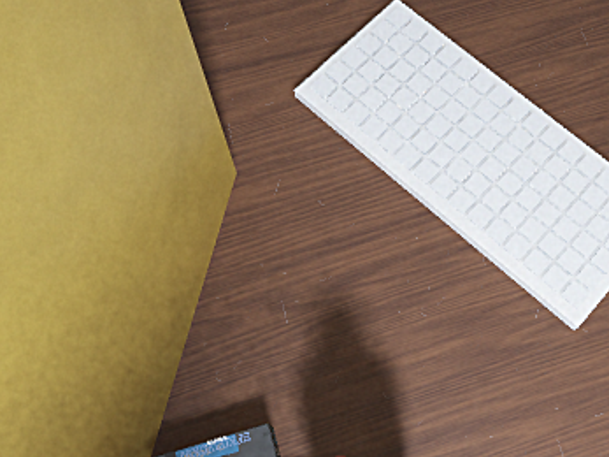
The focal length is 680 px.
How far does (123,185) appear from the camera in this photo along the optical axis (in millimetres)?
356

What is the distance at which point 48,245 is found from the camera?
293mm

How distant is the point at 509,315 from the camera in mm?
516

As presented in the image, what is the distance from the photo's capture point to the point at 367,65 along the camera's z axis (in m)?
0.585

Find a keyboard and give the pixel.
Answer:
[485, 160]

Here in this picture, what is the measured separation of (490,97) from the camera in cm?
56.8

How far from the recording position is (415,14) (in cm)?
60.5

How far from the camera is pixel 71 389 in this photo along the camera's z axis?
1.120 ft

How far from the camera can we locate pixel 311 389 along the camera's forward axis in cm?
50.5
